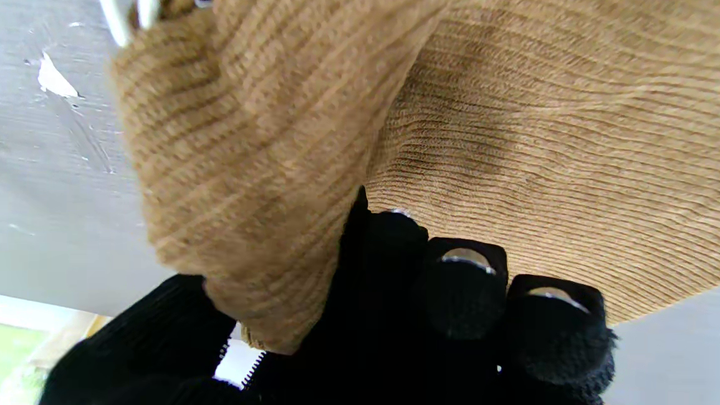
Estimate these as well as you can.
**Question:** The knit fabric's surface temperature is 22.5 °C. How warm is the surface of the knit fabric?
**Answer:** The knit fabric's surface is at 22.5 °C.

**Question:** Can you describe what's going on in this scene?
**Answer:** A dark gripper is up close to a piece of tan ribbed knit fabric, which fills much of the view. Behind it is a pale grey surface with some scuffs and a white mark, and a bright area shows in the lower left corner.

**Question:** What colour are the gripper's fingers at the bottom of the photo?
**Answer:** The gripper's fingers are black.

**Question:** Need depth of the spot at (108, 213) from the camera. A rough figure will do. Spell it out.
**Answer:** twenty centimetres

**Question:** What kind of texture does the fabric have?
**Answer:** Ribbed, with knitted lines

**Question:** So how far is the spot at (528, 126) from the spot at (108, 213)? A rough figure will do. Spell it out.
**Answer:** twenty-two centimetres

